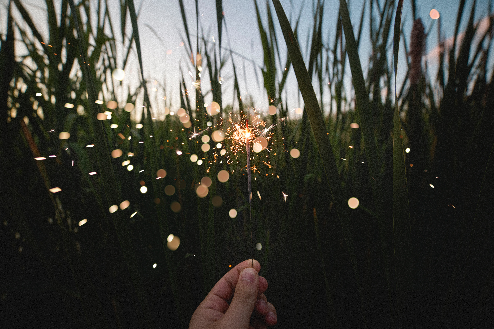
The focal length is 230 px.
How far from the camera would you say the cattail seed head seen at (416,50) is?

0.571 m or so.

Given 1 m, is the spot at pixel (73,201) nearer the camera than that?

Yes

